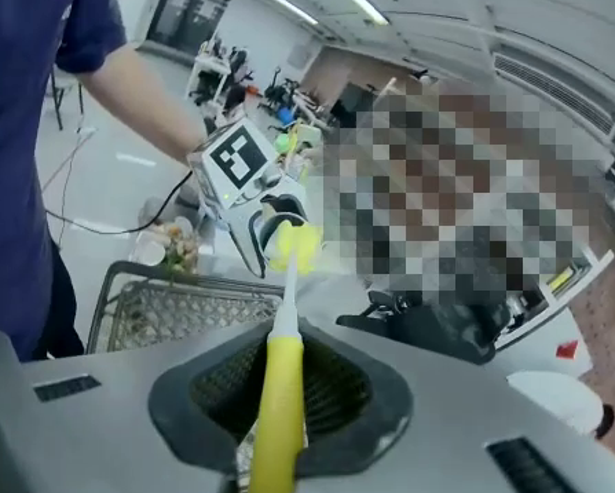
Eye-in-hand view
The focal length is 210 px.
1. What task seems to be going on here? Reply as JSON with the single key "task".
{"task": "holding a yellow-handled tool up to something held in another gripper"}
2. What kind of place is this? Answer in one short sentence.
It is a bright indoor room, like a lab or workshop, with a pale floor and ceiling lights.
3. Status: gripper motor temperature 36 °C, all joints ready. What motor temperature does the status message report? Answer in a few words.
36 °C
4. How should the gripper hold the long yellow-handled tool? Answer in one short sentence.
Grip it firmly around the yellow handle so it doesn't twist or slip.
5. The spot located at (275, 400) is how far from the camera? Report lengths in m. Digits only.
0.07
